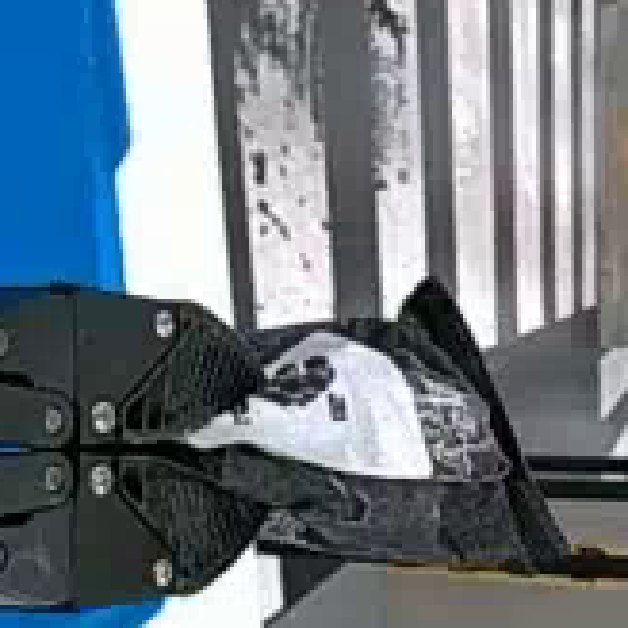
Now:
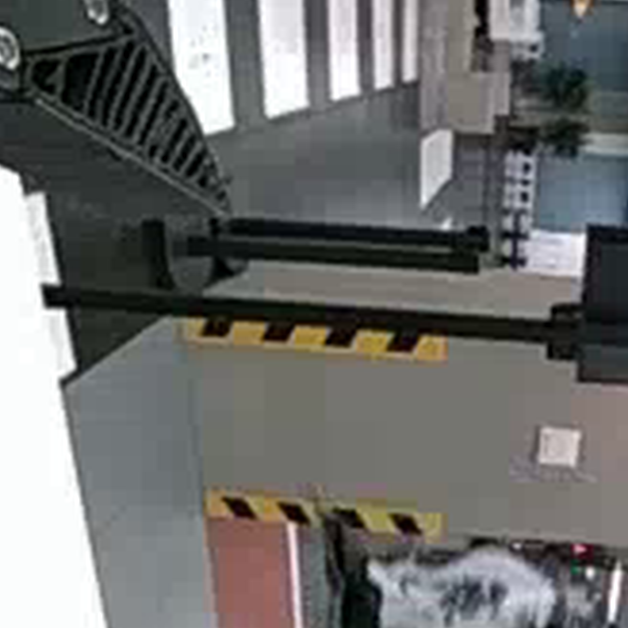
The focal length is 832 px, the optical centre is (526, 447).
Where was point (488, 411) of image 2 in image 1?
out of view
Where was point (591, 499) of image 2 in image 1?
out of view
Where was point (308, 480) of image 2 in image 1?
out of view
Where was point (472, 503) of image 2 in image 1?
out of view
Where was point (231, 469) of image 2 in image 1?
out of view
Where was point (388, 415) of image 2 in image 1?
out of view
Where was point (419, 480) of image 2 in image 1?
out of view
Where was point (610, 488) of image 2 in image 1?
out of view
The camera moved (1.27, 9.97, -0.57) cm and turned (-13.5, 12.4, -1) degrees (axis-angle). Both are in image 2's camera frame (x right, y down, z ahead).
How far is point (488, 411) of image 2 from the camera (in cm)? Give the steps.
In image 1: out of view, so can't triangulate
Depth ~ 260.9 cm
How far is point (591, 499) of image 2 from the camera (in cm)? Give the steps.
In image 1: out of view, so can't triangulate
Depth ~ 271.7 cm
